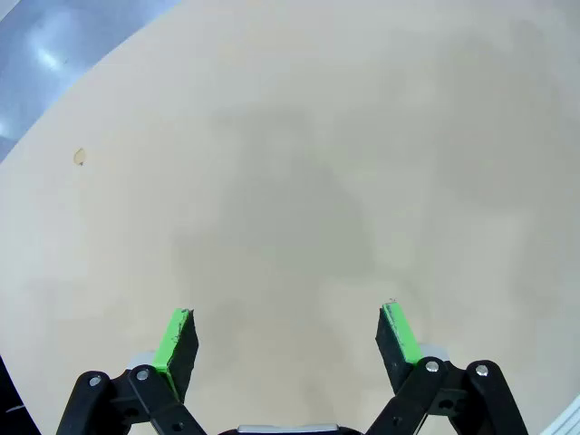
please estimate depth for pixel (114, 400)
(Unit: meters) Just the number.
0.086
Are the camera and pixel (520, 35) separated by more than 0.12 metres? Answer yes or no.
Yes
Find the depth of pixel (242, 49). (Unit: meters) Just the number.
0.281
